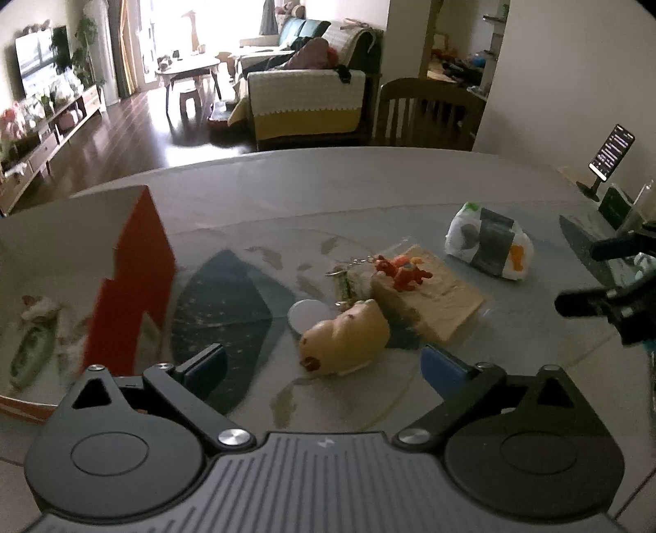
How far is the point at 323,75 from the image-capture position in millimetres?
1511

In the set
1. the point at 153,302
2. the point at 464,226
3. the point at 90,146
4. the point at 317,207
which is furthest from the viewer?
the point at 90,146

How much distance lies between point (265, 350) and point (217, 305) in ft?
0.234

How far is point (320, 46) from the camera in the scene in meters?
1.489

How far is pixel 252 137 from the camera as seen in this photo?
218.0cm

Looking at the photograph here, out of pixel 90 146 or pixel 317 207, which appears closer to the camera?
pixel 317 207

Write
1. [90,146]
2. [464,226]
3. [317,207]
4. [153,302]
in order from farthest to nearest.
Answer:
[90,146] → [317,207] → [464,226] → [153,302]

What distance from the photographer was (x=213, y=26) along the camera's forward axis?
2.992 meters

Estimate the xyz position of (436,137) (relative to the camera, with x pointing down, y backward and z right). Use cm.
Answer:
(-105.4, -208.9, 86.3)

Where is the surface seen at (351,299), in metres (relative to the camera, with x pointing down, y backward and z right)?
(0.023, -0.293, 0.025)

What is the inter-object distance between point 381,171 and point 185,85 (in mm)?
3994

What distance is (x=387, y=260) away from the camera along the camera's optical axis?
29.4cm

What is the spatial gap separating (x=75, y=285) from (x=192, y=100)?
3.325 metres

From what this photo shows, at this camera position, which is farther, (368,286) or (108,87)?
(108,87)

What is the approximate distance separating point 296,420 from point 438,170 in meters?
0.466

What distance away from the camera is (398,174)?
477mm

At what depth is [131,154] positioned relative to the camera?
2.032 m

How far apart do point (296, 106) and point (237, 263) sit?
163.5 cm

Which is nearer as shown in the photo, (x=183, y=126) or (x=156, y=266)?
(x=156, y=266)

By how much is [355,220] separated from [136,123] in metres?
3.279

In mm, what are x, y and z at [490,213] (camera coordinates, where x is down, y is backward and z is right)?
(-76, -337, 206)

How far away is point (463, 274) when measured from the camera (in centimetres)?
34.2

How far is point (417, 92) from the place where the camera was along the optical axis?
36.33 inches
